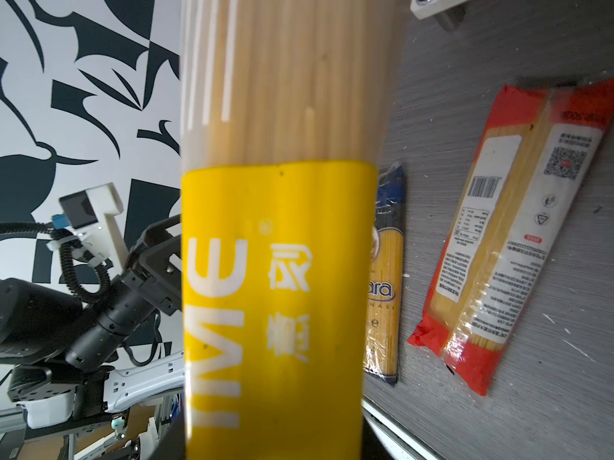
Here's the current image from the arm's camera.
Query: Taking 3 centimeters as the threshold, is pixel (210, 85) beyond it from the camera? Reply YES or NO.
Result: YES
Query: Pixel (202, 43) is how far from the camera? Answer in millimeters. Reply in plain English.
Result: Pixel (202, 43) is at a depth of 60 millimeters.
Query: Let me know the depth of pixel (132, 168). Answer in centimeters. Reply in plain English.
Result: Along the camera's viewing axis, pixel (132, 168) is 61.1 centimeters out.
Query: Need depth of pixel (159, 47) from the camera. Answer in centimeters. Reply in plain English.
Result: From the lens, pixel (159, 47) is about 61.9 centimeters away.
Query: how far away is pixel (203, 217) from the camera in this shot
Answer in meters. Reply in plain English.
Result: Measured from the camera, pixel (203, 217) is 0.058 meters away.
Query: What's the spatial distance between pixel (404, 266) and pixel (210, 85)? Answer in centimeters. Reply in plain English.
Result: Straight-line distance, pixel (404, 266) to pixel (210, 85): 36.1 centimeters.
